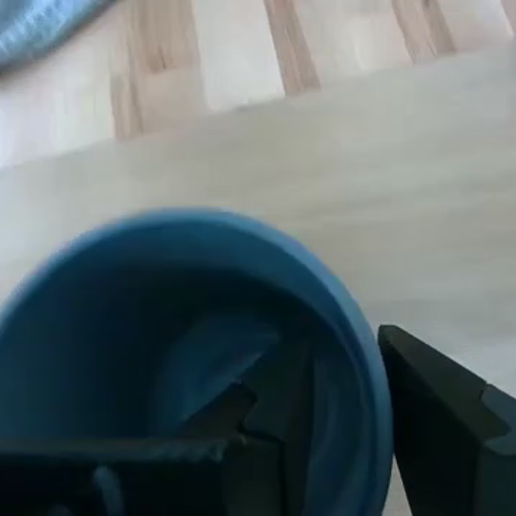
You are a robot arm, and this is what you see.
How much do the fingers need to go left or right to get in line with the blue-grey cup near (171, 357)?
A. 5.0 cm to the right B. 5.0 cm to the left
B.

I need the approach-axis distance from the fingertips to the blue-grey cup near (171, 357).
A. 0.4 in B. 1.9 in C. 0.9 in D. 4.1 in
C.

